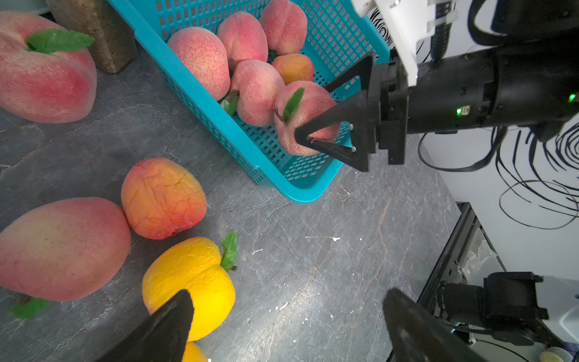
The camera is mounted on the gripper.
For the tool tip to get to the yellow-orange peach at column 294, row 67, move it 1.0 cm to the right, 9.6 cm up and 27.4 cm forward.
The estimated depth of the creased orange-red peach at column 163, row 200 from the camera is 17.5 cm.
In the left-right direction, the creased orange-red peach at column 163, row 200 is displaced from the claw by 10.7 cm to the left.
